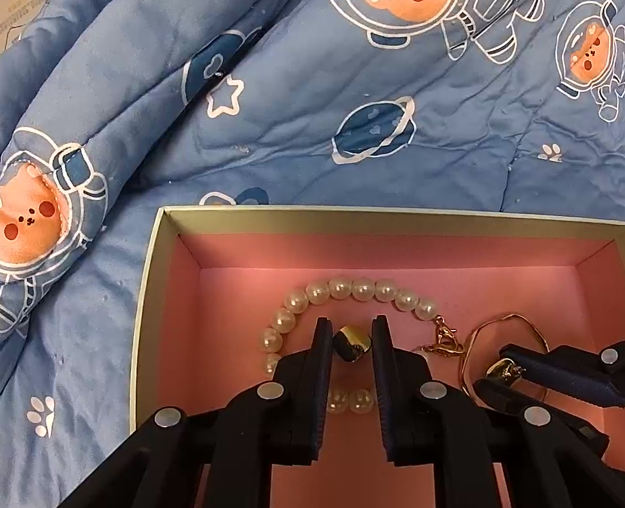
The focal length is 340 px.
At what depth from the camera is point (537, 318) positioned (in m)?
0.134

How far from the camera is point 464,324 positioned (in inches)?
5.24

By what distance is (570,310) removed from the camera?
0.443ft

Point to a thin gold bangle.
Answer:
(511, 325)

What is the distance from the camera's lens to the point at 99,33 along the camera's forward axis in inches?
3.59

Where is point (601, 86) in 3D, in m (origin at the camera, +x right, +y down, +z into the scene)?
(0.203, -0.120, 0.153)

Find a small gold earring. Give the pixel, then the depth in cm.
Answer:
(351, 343), 12.2 cm

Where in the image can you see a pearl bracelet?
(354, 289)

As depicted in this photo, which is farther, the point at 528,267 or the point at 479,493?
the point at 528,267

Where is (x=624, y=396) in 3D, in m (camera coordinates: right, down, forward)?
(0.102, 0.051, 0.070)

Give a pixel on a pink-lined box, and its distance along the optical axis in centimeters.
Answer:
(171, 265), 10.7 centimeters

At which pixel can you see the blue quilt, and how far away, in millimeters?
(409, 132), 171 millimeters

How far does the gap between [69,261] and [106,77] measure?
0.079 metres

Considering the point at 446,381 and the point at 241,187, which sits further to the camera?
the point at 241,187

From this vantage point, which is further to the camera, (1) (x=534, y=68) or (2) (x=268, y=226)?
(1) (x=534, y=68)

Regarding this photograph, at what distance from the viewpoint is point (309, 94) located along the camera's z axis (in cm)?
14.5

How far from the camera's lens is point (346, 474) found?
0.110m

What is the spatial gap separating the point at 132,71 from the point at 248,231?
7.8 centimetres

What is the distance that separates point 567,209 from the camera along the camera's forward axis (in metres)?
0.158

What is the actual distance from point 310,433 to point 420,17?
0.530 feet

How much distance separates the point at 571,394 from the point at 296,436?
10.4 centimetres

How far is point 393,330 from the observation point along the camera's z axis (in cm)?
13.2
